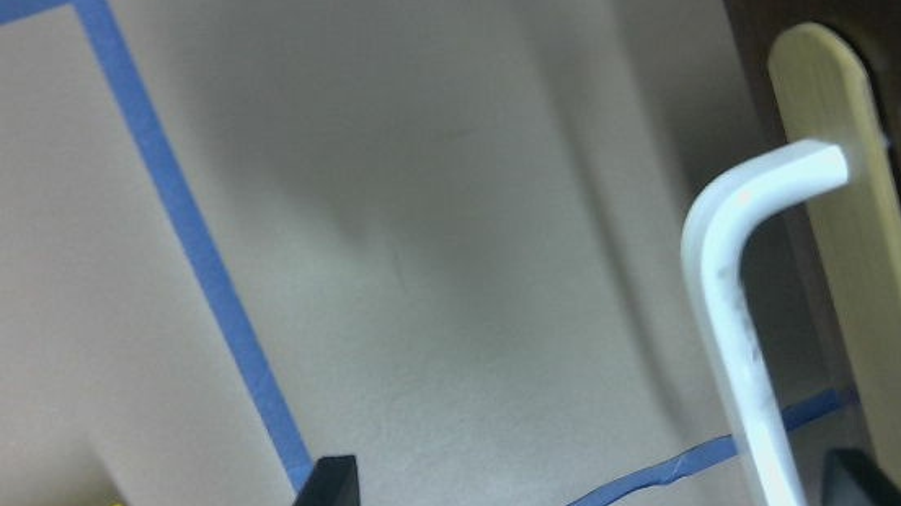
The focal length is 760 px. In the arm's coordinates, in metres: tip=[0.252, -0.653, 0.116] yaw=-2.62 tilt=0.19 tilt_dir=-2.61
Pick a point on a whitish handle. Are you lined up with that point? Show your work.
Whitish handle: at (800, 170)
Going straight down, the gripper lands at: (499, 316)
Error right in the image ≈ 0.038 m
Error up in the image ≈ 0.064 m
Image right, in the arm's axes = (cos(yaw), sin(yaw)) = (cos(-2.62), sin(-2.62)) = (-0.867, -0.498)
Image up, in the arm's axes = (-sin(yaw), cos(yaw)) = (0.498, -0.867)
Move = error right · image right + error up · image up = 0.038 · (-0.867, -0.498) + 0.064 · (0.498, -0.867) = (-0.001, -0.074) m
New position = tip + move = (0.252, -0.653) + (-0.001, -0.074) = (0.251, -0.727) m
Length of the move = √((-0.001)² + (-0.074)²) = 0.074 m
Lined up (within 0.02 m)? 0.074 ≥ 0.02, so no
